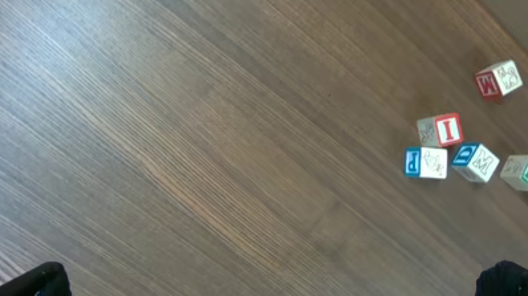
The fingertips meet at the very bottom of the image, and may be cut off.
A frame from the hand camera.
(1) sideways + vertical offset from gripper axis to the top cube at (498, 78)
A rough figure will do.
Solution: right 23 cm and down 8 cm
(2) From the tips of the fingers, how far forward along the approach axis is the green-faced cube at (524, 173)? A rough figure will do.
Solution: roughly 32 cm
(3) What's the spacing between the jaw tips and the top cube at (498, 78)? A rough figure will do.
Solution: roughly 44 cm
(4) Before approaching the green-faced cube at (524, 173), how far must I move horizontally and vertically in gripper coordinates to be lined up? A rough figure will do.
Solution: right 26 cm and down 17 cm
